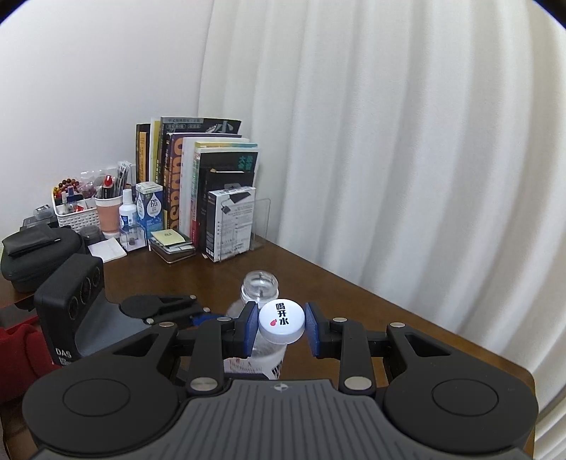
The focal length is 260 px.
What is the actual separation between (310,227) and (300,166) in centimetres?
14.4

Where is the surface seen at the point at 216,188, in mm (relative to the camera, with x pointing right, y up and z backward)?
(-127, 103, -510)

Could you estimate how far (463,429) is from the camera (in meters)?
0.034

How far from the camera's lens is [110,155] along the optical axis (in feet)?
2.116

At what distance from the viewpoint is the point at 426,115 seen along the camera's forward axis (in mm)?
381

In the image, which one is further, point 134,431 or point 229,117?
point 229,117

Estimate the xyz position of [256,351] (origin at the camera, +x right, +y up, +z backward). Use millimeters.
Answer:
(-19, -89, -200)

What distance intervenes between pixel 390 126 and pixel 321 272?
33.6cm

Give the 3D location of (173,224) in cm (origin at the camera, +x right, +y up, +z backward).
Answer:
(-25.3, 3.7, -58.9)

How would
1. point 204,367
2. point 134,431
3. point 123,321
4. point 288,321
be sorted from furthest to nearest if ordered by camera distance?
point 123,321 > point 288,321 > point 204,367 > point 134,431

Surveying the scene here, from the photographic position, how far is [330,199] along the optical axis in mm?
568

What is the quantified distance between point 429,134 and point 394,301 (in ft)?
1.108

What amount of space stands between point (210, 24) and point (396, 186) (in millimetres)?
807

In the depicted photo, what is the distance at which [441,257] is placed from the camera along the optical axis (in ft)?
1.415

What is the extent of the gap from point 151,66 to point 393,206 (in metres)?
0.788

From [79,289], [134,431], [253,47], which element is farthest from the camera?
[253,47]

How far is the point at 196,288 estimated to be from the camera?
0.462 metres

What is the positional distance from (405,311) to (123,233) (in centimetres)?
63.8

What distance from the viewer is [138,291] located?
1.390 ft

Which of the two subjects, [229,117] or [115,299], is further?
[229,117]

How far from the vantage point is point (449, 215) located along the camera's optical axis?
1.333 feet

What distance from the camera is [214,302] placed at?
0.434m

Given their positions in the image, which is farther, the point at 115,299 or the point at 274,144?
the point at 274,144
